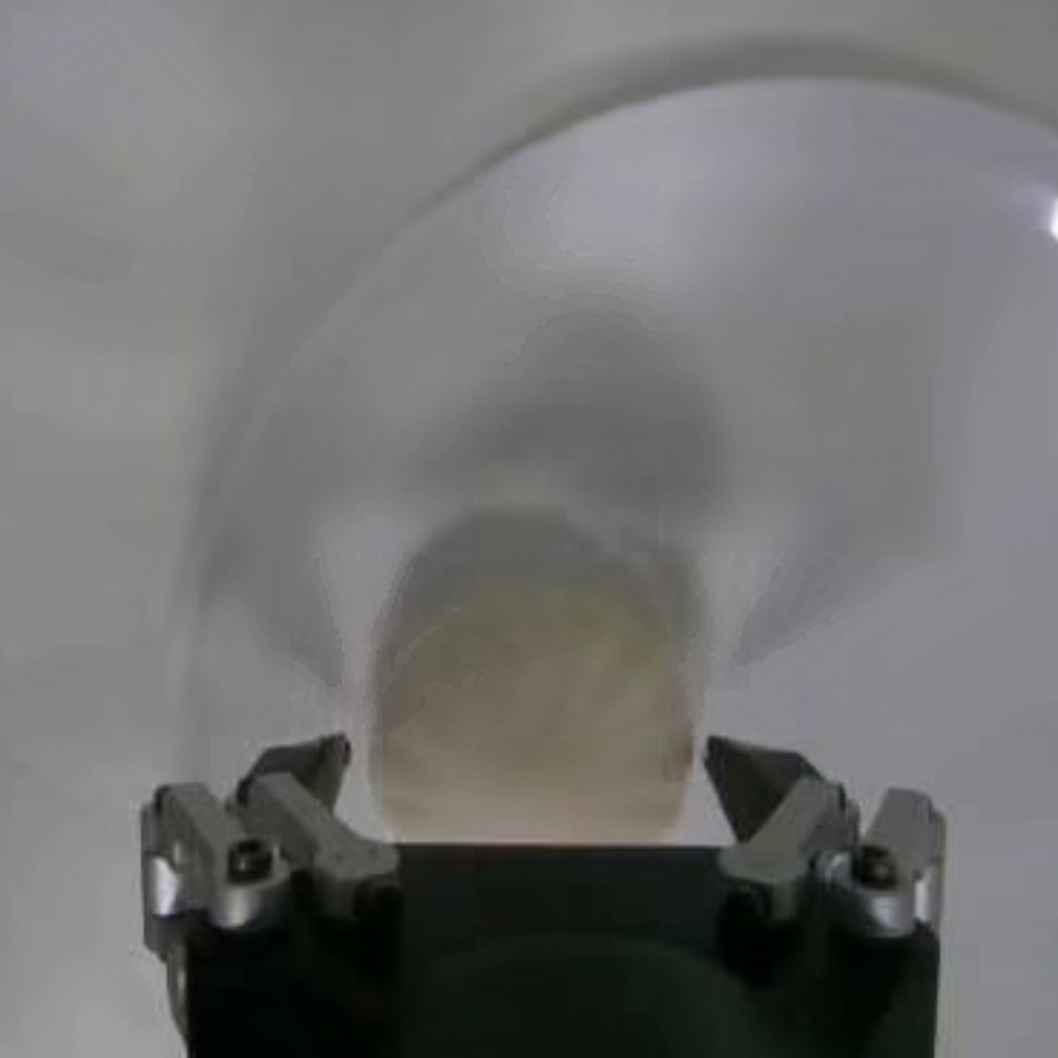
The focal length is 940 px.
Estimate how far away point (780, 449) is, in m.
0.25
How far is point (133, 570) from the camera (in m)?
0.25
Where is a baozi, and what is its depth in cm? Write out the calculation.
Position in the image: (533, 694)
Endpoints: (375, 708), (688, 708)
Apparent size = 688 - 375 = 313 px
Actual size: about 8.7 cm
Distance = focal length * actual size / apparent size = 940 * 8.7 / 313 = 26.1 cm
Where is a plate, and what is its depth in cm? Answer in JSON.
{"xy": [935, 435], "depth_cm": 25.2}
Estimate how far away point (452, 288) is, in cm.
23.9
